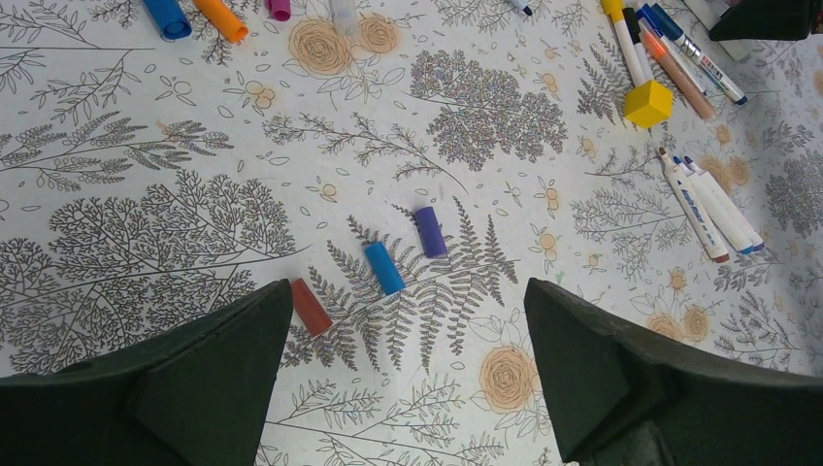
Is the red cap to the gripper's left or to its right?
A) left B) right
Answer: A)
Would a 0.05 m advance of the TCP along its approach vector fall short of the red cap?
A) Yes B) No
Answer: B)
